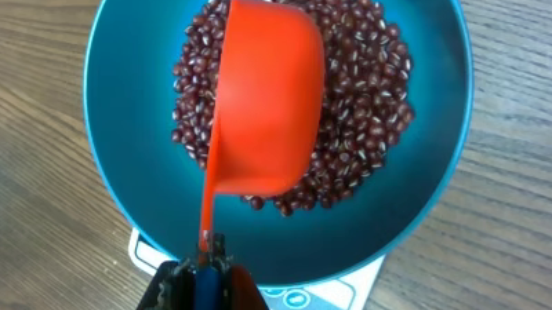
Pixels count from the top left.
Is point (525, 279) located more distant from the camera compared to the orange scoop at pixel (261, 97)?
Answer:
yes
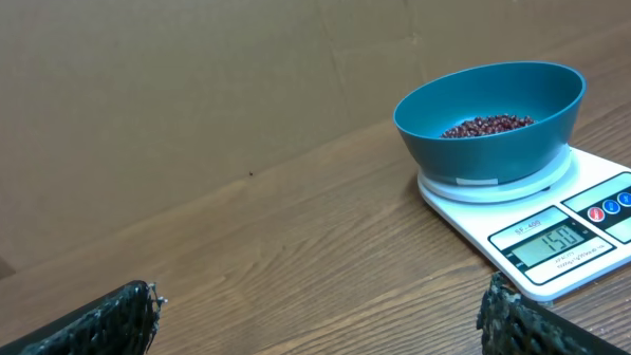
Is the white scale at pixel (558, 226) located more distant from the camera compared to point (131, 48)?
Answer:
no
